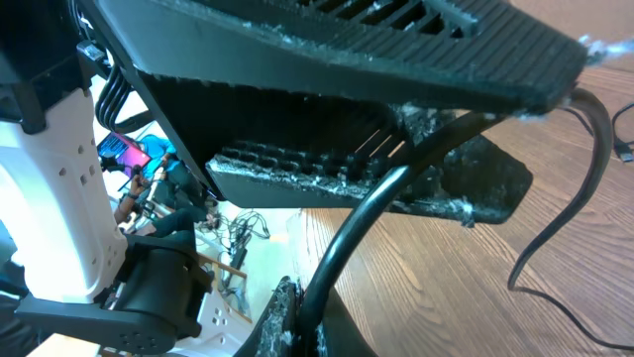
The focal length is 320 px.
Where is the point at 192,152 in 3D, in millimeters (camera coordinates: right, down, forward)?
(-36, -7, 95)

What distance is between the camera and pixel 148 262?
31.3cm

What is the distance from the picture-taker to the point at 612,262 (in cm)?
43.0

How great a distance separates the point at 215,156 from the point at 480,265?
22.09 inches

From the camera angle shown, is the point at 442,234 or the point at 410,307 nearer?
the point at 410,307

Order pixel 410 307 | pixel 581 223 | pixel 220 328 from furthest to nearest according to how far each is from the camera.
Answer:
pixel 410 307, pixel 581 223, pixel 220 328

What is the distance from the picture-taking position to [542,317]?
0.438 meters

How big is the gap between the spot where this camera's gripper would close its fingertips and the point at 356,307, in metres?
0.595

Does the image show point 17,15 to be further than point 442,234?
No

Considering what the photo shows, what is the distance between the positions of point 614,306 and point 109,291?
0.577 meters

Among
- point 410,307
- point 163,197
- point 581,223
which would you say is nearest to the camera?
point 581,223

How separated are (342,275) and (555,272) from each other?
0.391 meters

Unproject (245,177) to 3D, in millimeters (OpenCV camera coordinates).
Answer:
(-19, 0, 90)

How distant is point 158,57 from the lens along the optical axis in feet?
0.221

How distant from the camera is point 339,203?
0.085m

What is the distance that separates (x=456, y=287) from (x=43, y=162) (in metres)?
0.567

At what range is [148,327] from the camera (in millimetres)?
277

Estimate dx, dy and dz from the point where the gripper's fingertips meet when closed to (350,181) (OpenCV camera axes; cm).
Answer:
(0.9, -3.4, -1.4)

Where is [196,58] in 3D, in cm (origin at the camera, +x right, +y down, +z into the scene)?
(-2.3, -2.3, 6.3)

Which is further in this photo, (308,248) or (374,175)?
(308,248)

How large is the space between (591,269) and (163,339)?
54.0 cm

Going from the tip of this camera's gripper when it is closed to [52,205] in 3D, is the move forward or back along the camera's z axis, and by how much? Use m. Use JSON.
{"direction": "forward", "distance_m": 0.114}

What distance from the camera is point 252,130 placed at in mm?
101

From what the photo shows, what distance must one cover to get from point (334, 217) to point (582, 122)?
0.562 metres

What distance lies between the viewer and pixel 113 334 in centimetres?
28.5

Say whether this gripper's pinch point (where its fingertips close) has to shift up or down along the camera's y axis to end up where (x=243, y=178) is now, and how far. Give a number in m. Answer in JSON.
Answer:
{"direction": "up", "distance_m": 0.034}

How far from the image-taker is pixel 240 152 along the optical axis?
0.094 meters
